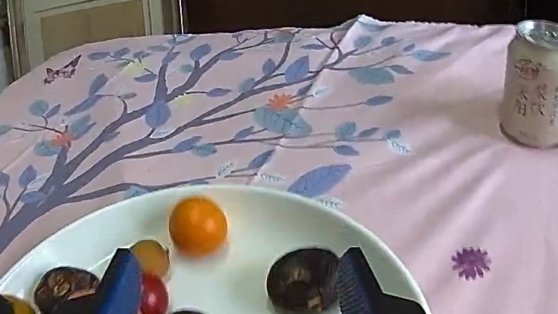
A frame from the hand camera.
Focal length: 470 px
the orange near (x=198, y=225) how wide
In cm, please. 3.7 centimetres, roughly.
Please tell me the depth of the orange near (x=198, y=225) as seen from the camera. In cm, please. Somewhere near 28.3 centimetres.
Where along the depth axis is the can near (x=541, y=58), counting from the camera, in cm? Depth: 29.2 centimetres.
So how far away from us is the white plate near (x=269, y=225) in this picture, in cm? Around 28.6 centimetres.
